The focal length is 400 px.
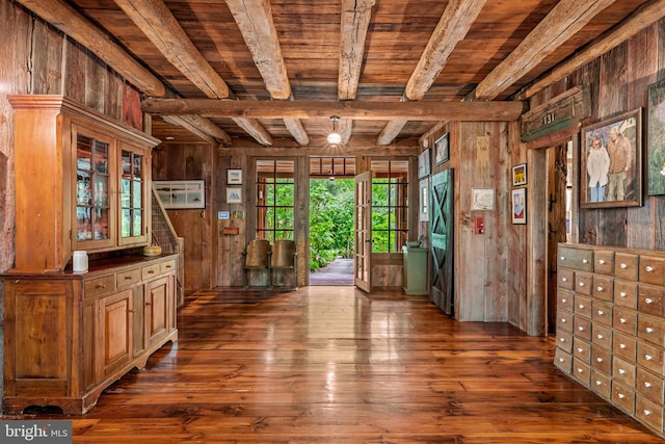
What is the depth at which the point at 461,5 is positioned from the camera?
2.57 meters

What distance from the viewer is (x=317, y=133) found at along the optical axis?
6.97 metres

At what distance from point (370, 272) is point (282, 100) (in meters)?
3.19

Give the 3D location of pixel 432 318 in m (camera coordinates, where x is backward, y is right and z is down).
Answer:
(-5.00, 1.25, 1.21)

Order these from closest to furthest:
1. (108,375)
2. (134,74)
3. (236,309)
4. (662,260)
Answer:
(662,260) → (108,375) → (134,74) → (236,309)

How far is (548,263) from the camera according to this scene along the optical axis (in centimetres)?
448

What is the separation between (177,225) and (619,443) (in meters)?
6.54

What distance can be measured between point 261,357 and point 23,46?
2.92 m

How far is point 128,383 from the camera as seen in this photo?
3061 mm

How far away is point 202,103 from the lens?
4516 millimetres

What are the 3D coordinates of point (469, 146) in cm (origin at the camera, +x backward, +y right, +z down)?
(-493, 168, -93)

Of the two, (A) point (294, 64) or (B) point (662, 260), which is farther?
(A) point (294, 64)

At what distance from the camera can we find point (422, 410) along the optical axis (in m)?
2.64

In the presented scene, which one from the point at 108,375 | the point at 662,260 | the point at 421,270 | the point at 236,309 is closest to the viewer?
the point at 662,260

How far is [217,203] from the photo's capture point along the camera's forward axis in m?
7.24

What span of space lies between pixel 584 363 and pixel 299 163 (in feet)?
17.9

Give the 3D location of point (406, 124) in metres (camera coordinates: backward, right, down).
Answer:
(-6.18, 1.15, -1.51)

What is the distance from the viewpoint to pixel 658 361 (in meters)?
2.35

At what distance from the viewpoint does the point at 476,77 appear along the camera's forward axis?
428 cm

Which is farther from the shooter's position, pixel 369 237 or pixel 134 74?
pixel 369 237

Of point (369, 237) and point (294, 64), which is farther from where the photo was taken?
point (369, 237)

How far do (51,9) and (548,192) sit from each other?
4702 millimetres

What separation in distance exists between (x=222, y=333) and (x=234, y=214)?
3259mm
